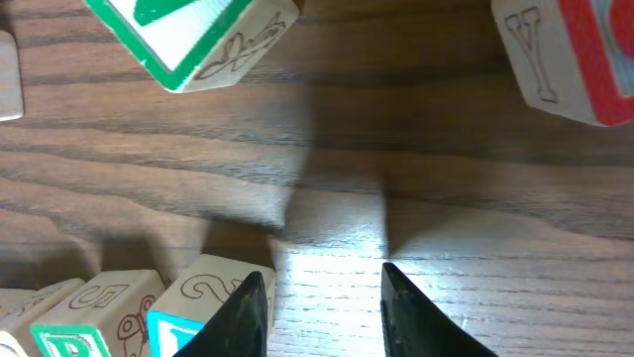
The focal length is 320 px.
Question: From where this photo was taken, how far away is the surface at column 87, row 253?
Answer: That's 13.3 cm.

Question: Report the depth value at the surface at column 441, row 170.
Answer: Around 9.1 cm.

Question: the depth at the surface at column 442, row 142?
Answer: It's about 8.9 cm away.

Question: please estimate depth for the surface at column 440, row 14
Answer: Looks like 7.9 cm.

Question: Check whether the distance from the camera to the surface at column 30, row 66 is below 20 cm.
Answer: Yep.

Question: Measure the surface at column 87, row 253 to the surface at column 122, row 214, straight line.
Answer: About 2.9 cm.

